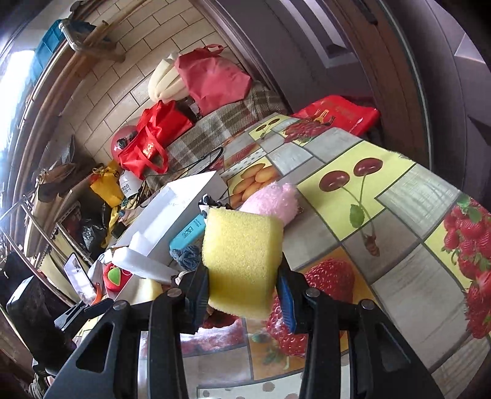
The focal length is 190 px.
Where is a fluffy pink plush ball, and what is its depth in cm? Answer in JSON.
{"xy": [275, 200], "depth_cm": 18.3}
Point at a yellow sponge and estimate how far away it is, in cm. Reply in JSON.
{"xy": [241, 243], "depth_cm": 9.5}
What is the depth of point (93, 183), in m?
0.85
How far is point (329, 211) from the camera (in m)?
0.18
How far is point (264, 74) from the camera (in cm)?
68.6
